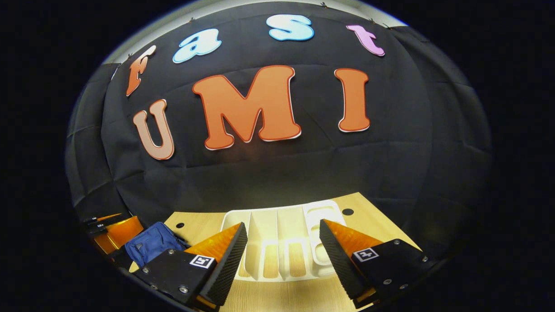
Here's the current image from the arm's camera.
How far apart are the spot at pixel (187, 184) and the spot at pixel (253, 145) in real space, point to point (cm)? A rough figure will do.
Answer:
37 cm
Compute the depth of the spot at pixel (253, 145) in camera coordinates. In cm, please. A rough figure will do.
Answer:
48 cm
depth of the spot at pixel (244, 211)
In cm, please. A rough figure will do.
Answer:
39 cm
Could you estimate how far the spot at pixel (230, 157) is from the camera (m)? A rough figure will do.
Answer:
0.51 m
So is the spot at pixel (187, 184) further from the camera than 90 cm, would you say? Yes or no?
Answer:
no
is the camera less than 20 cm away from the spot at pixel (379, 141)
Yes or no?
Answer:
no
